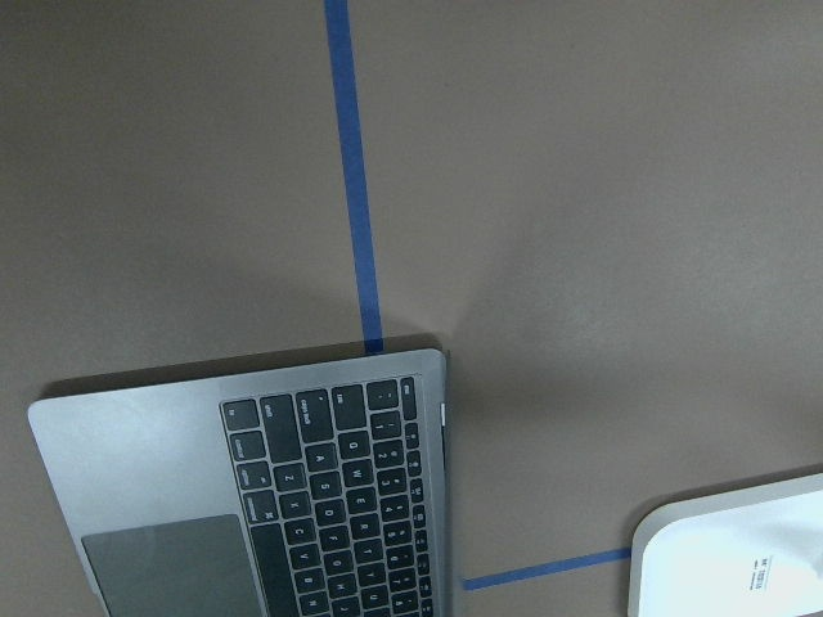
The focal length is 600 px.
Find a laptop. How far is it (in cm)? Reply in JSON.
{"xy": [266, 494], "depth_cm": 33.6}
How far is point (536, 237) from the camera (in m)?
0.307
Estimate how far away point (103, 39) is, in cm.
24.6
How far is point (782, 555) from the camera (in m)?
0.403
